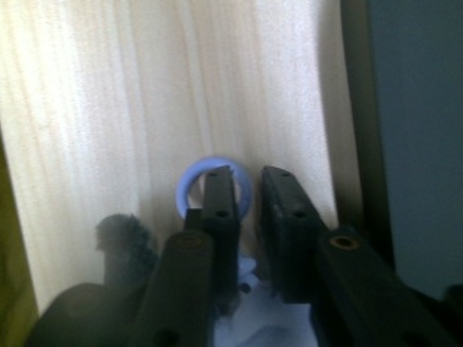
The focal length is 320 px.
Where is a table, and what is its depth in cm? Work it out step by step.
Pixel: (130, 109)
Edges: (7, 155), (346, 85)
Span in pixels = √((346 − 7)² + (155 − 85)²) = 346 px
True span ≈ 13.5 cm
Depth = focal length × true span ÷ span in pixels = 320 × 13.5 ÷ 346 = 12.5 cm
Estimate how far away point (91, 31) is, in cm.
11.8
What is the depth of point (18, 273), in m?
0.191
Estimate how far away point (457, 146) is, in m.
0.105
